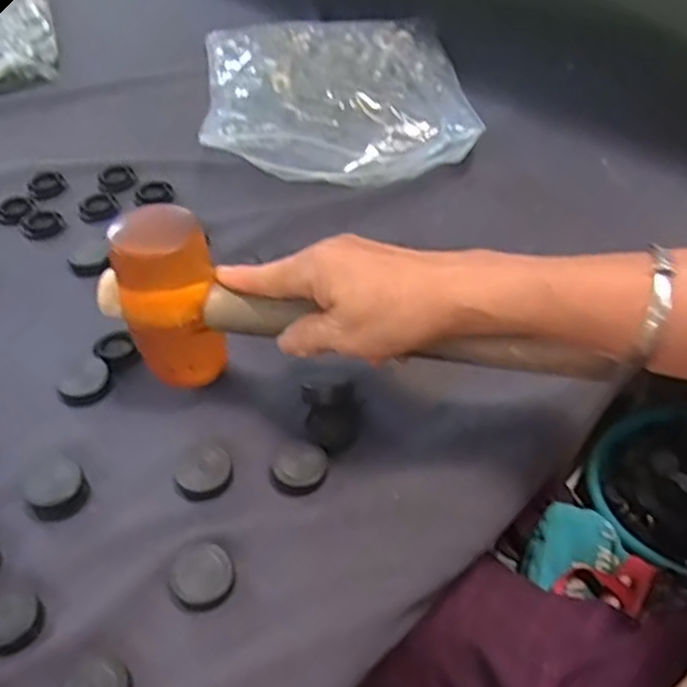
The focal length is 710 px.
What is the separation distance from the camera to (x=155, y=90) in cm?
72.5

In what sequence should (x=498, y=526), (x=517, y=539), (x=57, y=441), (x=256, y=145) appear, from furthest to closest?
(x=517, y=539) → (x=256, y=145) → (x=57, y=441) → (x=498, y=526)

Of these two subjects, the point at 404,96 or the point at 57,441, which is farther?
the point at 404,96

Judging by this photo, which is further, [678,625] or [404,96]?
[404,96]

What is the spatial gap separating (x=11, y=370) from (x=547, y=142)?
1.567 ft

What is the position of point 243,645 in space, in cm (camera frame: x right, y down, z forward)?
(-5.2, 15.7, 36.7)

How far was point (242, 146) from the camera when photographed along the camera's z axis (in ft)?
1.994

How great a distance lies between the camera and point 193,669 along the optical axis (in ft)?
1.175

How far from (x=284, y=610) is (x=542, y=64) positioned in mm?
846

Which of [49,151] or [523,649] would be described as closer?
[523,649]

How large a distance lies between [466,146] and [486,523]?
35.0cm

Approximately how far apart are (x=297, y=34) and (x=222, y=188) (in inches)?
10.18

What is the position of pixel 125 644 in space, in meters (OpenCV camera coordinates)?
(-0.112, 0.154, 0.364)

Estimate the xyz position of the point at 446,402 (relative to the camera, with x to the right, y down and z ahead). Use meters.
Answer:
(0.067, 0.038, 0.458)

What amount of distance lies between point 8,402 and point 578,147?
1.675 ft

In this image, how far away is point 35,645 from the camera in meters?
0.364

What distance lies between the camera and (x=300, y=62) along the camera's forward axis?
725 mm

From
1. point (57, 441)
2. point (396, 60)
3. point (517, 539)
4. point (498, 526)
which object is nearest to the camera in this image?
point (498, 526)

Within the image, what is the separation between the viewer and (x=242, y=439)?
1.465ft

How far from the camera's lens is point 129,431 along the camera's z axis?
459 millimetres

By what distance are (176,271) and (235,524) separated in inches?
5.80

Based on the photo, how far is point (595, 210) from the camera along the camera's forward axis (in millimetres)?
631

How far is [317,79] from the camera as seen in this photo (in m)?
0.706
